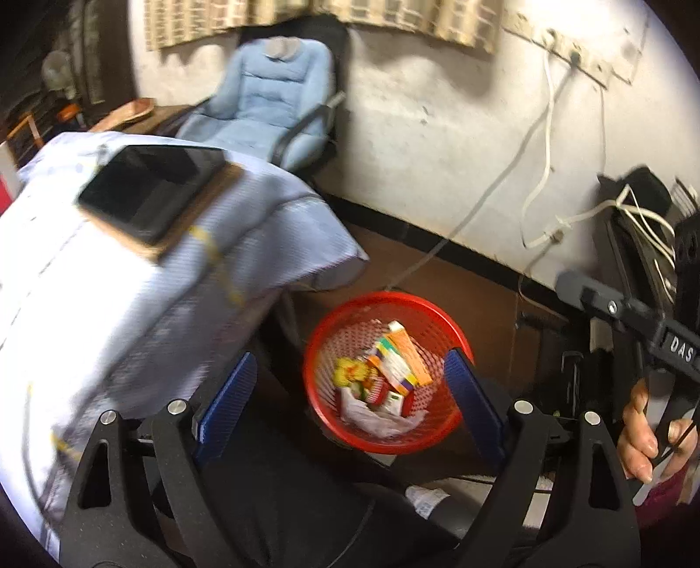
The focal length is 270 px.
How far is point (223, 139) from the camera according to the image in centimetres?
74.8

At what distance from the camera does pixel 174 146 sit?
148mm

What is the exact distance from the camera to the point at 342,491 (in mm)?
197

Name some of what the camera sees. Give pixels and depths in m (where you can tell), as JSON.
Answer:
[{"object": "yellow crinkled wrapper", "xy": [348, 372], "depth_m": 0.391}, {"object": "crumpled white plastic bag", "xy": [376, 414]}, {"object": "red mesh wastebasket", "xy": [323, 349]}]

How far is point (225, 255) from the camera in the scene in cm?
15.2

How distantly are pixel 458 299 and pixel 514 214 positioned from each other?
0.41 metres

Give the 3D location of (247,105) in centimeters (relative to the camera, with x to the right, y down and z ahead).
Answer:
(-37.0, -62.7, 76.9)

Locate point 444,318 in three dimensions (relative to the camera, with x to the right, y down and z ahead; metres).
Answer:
(0.124, 0.052, 0.339)

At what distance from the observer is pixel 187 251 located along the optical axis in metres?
0.13

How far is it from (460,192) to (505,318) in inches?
21.72

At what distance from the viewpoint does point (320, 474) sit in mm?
199

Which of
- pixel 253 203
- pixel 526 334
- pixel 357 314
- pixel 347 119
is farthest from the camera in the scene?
pixel 526 334

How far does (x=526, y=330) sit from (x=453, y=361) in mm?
1126

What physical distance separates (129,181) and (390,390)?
42.3 centimetres

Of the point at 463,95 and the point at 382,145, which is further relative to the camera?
the point at 382,145

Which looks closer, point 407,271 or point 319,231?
point 319,231

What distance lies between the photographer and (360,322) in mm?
381

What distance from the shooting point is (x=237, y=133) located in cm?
75.8
